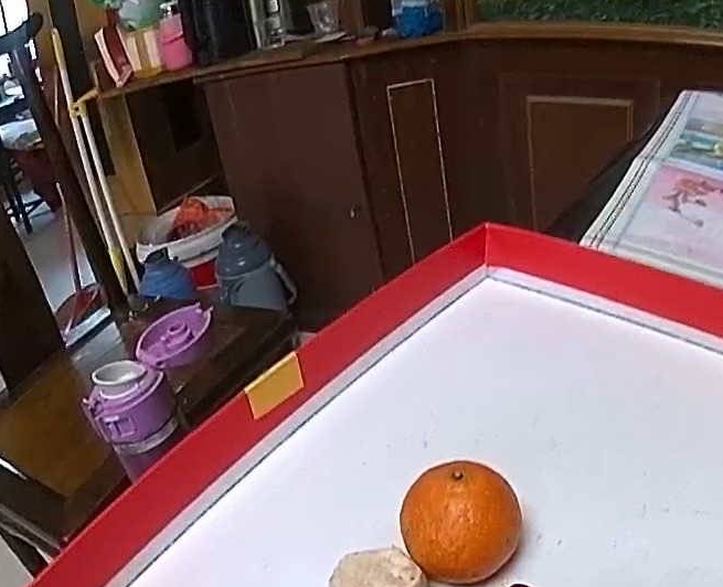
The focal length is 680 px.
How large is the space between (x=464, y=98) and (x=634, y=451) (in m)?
1.332

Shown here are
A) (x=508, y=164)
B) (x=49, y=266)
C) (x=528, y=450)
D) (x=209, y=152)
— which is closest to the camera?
(x=528, y=450)

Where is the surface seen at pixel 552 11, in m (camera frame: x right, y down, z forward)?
(0.354, -0.605, 1.302)

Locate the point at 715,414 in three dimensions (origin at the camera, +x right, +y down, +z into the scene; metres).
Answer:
(0.127, 0.041, 0.219)

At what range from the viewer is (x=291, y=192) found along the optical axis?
1620 mm

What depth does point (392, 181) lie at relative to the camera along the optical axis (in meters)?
1.515

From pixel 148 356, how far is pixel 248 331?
1.247 ft

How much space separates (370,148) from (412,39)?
254mm

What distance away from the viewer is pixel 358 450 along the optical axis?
23.4 cm

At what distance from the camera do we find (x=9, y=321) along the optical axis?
0.914 meters

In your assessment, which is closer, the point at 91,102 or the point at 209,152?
the point at 91,102

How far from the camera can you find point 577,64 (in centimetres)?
127.9

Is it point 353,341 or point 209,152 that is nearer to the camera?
point 353,341

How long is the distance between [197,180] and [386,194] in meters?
0.817

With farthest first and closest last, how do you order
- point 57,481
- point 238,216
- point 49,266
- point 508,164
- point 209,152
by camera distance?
point 49,266, point 209,152, point 238,216, point 508,164, point 57,481

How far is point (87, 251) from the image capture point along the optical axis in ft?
3.447

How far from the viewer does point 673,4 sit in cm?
116.6

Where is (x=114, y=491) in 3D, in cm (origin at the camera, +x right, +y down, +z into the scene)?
(-27.5, 19.4, 68.0)

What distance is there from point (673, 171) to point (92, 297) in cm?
206.4

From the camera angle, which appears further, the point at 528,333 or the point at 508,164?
the point at 508,164

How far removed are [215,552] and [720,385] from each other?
0.635 ft

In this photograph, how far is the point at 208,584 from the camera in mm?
194

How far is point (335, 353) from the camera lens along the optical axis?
0.844 feet
